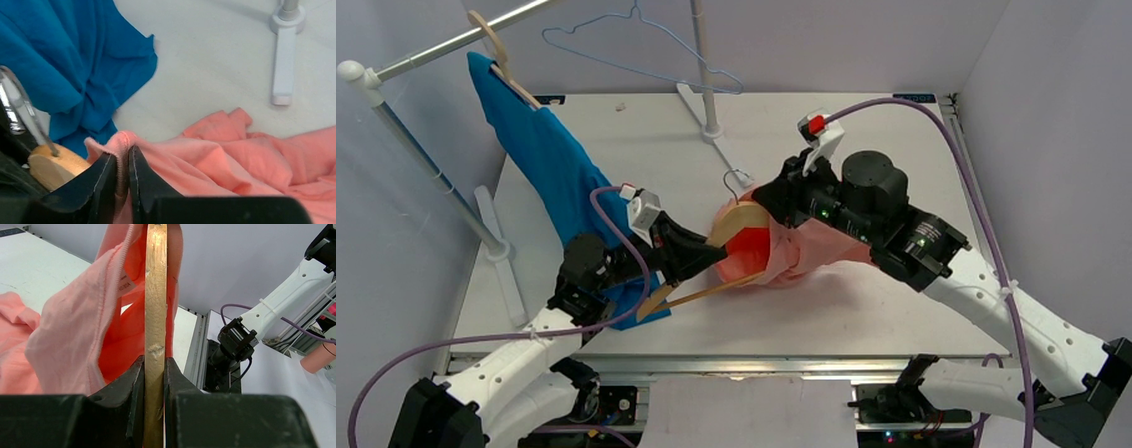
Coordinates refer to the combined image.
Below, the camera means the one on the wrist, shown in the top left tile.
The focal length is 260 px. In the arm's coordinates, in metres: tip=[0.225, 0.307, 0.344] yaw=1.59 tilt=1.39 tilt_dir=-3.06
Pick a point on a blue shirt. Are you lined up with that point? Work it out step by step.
Blue shirt: pixel (40, 31)
Spot straight below the gripper: (123, 151)
Error right in the picture ≈ -0.151 m
Error up in the picture ≈ 0.217 m
Picture right, in the arm's axes = (cos(yaw), sin(yaw)) = (cos(1.59), sin(1.59)) = (-0.019, 1.000)
Picture up, in the arm's axes = (-sin(yaw), cos(yaw)) = (-1.000, -0.019)
Move = error right * picture right + error up * picture up = -0.151 * (-0.019, 1.000) + 0.217 * (-1.000, -0.019) = (-0.214, -0.155) m
Goal = tip + move = (0.225, 0.307) + (-0.214, -0.155) = (0.011, 0.152) m
Distance to move = sqrt((-0.214)^2 + (-0.155)^2) = 0.264 m
Lined up (within 0.02 m)? 0.264 >= 0.02, so no
